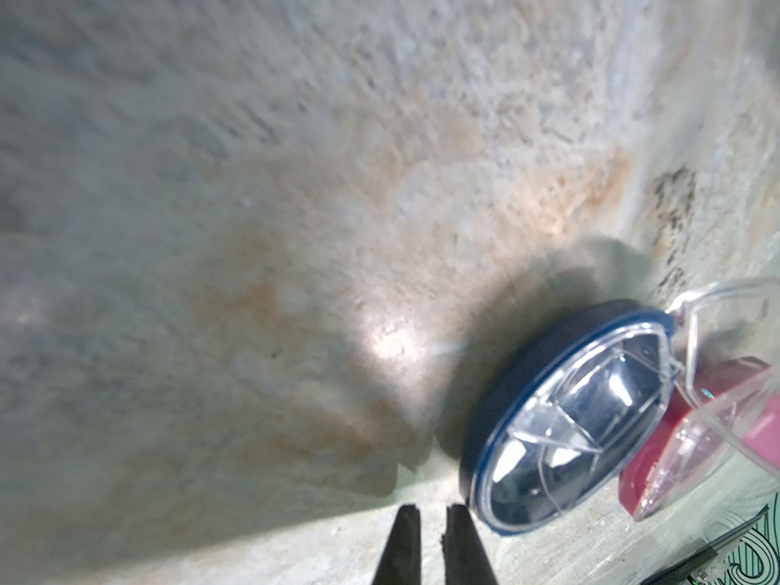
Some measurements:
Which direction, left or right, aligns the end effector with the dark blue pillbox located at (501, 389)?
From what I can see, right.
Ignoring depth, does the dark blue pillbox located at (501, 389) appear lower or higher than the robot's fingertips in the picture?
The dark blue pillbox located at (501, 389) is higher in the picture.
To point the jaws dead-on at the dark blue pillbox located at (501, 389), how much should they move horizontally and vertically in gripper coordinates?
Move 1.8cm right and 3.2cm up.
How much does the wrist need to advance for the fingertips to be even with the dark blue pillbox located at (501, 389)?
Still 1.0cm.
